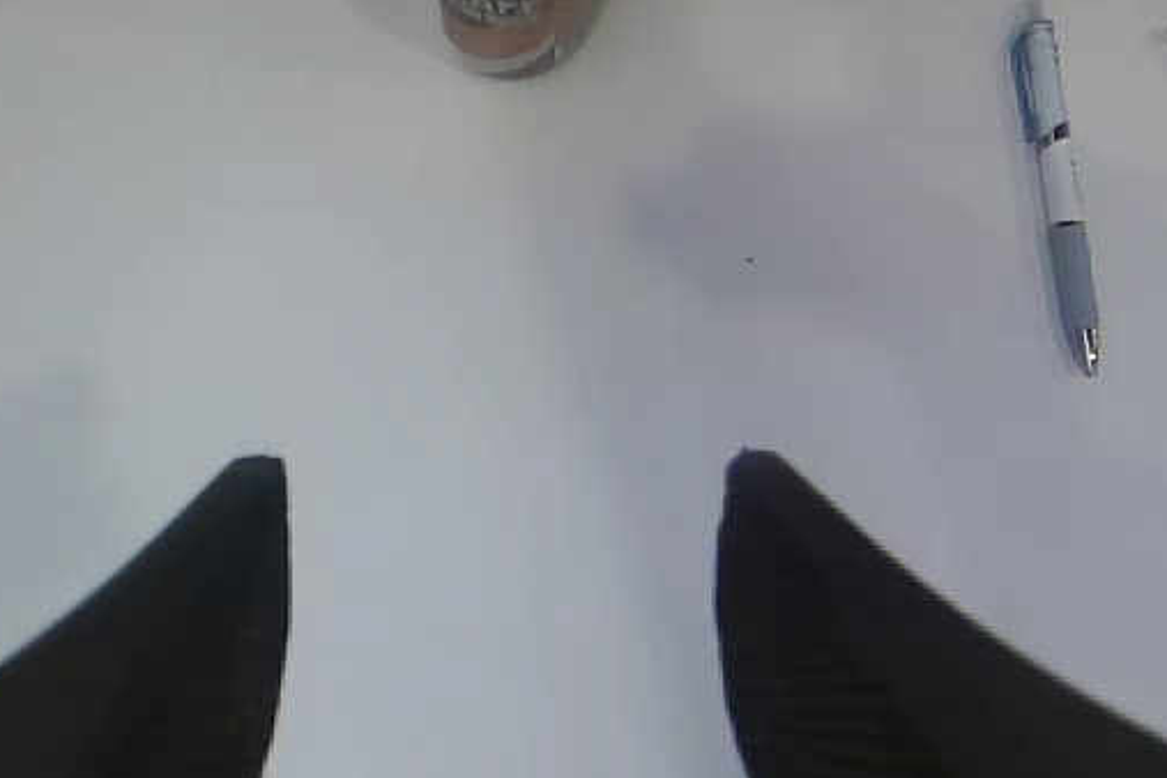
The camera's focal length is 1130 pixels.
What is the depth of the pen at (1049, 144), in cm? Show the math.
Actual span ≈ 14.9 cm
Endpoints: (1027, 2), (1085, 372)
Span in the image = √((1085 − 1027)² + (372 − 2)²) = 375 px
Depth = focal length × actual span ÷ span in the image = 1130 × 14.9 ÷ 375 = 44.9 cm
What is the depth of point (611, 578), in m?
0.39
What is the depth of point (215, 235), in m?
0.43
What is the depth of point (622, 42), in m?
0.45
